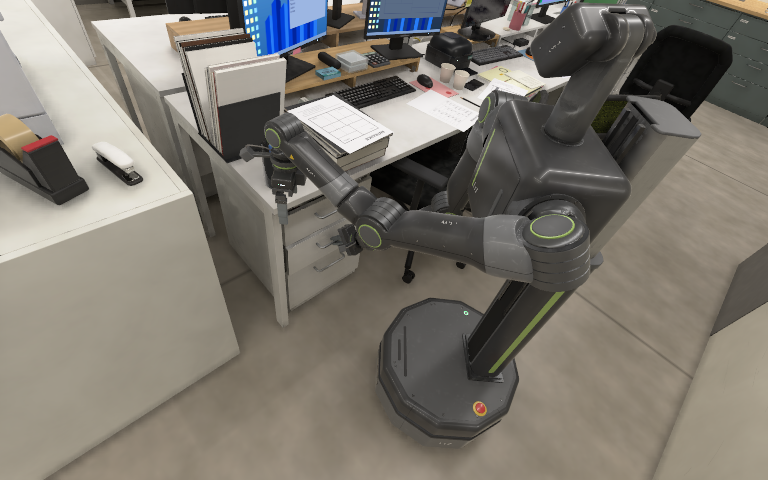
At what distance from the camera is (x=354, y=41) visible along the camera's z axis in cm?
203.7

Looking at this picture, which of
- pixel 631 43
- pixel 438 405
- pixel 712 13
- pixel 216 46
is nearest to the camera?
pixel 631 43

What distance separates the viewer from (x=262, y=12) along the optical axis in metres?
1.235

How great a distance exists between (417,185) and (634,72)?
199.2 cm

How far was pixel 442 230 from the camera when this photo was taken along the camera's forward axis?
666 millimetres

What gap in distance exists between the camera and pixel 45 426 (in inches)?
40.02

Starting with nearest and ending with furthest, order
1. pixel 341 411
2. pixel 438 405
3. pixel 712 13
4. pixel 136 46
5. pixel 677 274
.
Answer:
1. pixel 438 405
2. pixel 341 411
3. pixel 136 46
4. pixel 677 274
5. pixel 712 13

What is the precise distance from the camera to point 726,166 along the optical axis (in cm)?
331.2

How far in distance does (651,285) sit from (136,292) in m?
2.501

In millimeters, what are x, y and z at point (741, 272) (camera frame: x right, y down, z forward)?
(2179, 198, 2239)

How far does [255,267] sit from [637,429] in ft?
5.919

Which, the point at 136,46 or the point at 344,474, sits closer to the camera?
the point at 344,474

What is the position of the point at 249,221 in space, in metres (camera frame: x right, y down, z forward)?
(-0.542, -0.075, 1.480)

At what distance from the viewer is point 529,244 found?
561mm

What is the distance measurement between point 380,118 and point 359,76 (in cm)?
37.8

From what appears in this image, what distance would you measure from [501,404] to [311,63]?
1556mm

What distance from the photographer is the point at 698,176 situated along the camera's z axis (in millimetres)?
3108

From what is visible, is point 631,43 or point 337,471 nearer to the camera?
point 631,43

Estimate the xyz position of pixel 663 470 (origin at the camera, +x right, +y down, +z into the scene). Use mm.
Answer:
(1066, 879, 1401)

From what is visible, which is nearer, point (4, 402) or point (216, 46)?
point (4, 402)

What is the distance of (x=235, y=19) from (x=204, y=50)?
0.553 m

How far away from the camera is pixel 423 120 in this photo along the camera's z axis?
1.558 metres

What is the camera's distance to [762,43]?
151.94 inches
